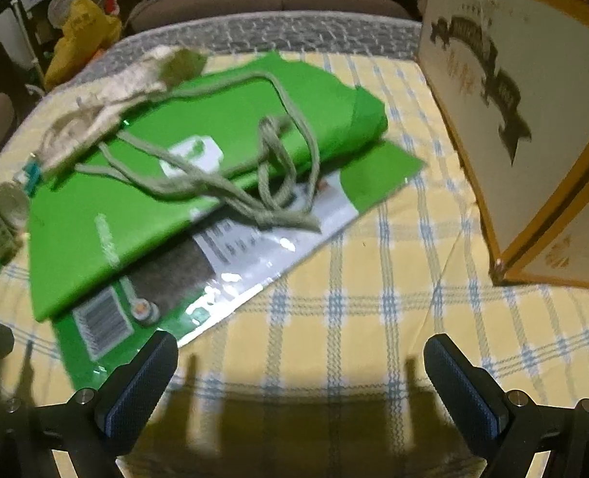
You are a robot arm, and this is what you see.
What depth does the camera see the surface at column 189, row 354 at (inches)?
5.5 inches
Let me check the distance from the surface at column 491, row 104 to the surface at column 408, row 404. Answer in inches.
7.9 inches
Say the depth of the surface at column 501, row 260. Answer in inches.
6.1 inches
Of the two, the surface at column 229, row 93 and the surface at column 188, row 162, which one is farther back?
the surface at column 229, row 93
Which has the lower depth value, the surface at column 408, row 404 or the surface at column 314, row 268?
the surface at column 408, row 404
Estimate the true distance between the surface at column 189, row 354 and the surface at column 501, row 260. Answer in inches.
7.5 inches
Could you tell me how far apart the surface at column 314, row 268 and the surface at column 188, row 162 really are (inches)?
4.0 inches
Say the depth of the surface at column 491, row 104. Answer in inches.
6.4 inches
